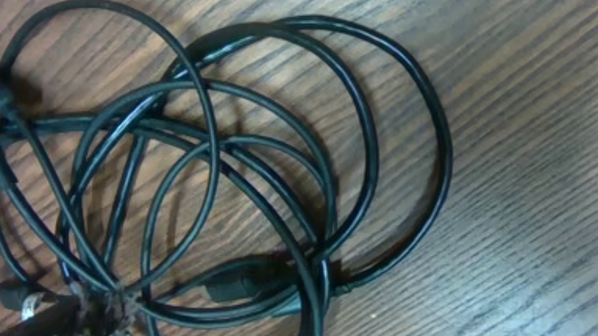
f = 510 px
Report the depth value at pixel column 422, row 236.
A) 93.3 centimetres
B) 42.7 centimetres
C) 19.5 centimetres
C) 19.5 centimetres
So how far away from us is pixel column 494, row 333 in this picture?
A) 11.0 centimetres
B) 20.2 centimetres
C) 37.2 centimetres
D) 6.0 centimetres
B) 20.2 centimetres
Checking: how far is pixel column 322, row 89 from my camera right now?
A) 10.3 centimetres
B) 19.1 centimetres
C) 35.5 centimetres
B) 19.1 centimetres
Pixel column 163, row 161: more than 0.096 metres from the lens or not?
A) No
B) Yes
B) Yes
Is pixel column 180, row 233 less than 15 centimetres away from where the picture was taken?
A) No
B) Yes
A) No
